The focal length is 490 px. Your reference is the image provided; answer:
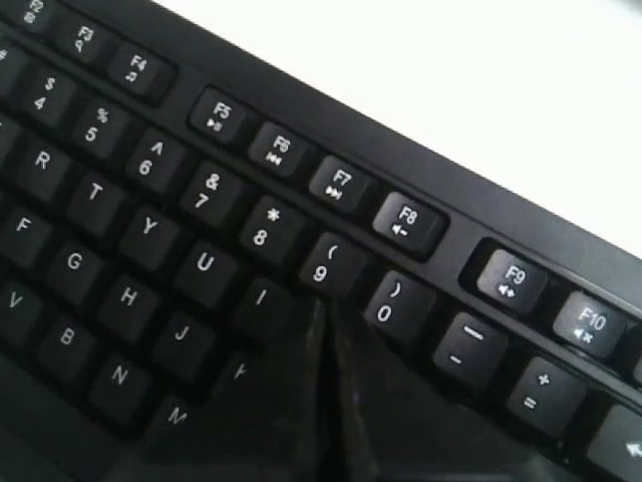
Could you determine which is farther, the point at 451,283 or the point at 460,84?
the point at 460,84

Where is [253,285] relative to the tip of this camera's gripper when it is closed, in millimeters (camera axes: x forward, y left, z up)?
(9, 19, 17)

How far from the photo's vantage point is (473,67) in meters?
0.15

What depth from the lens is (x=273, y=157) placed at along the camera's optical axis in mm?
131

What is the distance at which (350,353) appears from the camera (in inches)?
3.46

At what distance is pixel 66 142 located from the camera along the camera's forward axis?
0.469 feet

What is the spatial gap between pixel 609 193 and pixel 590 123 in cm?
2.1

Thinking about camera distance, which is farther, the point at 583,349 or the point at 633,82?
the point at 633,82

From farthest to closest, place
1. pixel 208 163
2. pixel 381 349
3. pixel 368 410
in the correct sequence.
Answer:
pixel 208 163 > pixel 381 349 > pixel 368 410

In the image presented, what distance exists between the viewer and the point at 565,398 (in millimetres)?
113

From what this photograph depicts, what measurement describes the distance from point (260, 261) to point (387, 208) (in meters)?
0.04

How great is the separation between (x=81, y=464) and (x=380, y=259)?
0.10 meters

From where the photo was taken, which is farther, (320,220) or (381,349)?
(320,220)

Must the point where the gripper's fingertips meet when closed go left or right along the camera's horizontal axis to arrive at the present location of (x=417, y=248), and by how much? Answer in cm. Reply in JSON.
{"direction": "right", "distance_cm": 2.3}

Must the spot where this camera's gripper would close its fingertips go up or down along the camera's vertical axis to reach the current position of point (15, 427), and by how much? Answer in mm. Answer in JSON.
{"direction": "down", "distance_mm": 24}

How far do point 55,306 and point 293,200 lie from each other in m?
0.07

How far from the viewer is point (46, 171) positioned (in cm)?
14.2

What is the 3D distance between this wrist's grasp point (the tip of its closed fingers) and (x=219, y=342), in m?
0.03

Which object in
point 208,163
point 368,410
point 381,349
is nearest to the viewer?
point 368,410

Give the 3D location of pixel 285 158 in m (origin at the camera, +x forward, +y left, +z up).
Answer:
(0.130, 0.009, 0.017)

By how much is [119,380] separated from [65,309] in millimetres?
25

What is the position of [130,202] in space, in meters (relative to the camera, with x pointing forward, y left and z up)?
(0.137, 0.052, 0.005)

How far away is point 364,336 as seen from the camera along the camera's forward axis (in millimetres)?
95

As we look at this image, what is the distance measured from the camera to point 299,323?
0.10 metres

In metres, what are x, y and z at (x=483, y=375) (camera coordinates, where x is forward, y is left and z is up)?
(0.117, -0.038, -0.036)

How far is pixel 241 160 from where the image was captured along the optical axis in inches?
5.30

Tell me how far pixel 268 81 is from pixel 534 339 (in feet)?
0.31
